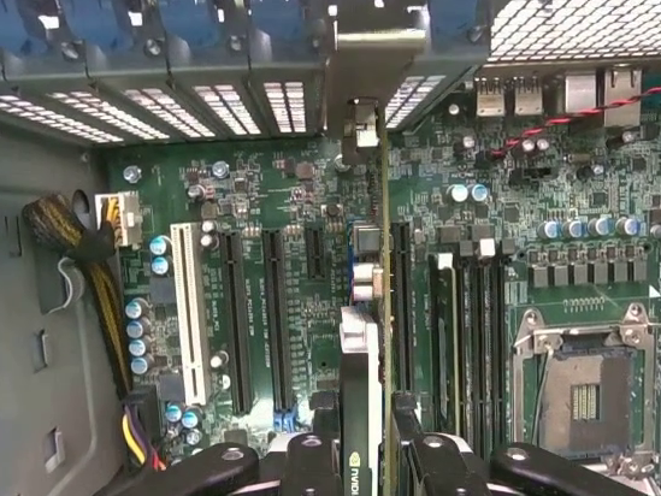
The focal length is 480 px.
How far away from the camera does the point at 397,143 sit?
0.233 meters

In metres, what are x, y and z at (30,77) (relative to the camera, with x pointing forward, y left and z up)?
(0.120, 0.075, 0.043)

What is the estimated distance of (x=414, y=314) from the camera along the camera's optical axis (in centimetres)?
23.7

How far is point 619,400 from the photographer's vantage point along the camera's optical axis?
243mm

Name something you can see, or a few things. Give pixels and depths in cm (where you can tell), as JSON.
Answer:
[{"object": "blue retainers", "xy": [195, 4], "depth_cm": 10.6}, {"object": "gpu", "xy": [366, 362]}, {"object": "motherboard", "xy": [290, 207], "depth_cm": 23.2}, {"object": "silver bracket", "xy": [364, 74], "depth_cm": 12.6}]

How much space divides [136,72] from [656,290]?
259 millimetres

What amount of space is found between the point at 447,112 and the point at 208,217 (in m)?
0.126

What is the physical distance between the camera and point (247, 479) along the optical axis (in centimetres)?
9.4

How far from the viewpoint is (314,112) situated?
7.12 inches

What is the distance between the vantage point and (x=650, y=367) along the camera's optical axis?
24.3 cm

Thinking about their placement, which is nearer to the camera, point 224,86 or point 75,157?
point 224,86

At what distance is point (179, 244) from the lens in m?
0.218

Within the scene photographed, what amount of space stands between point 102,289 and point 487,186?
0.614 feet

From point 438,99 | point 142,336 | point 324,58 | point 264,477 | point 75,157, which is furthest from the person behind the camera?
point 142,336

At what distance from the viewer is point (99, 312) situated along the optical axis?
0.713ft

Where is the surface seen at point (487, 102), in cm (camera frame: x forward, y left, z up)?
(21.7, -7.2, 6.6)

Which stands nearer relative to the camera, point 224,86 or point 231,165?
point 224,86

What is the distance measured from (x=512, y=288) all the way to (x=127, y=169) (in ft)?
0.649
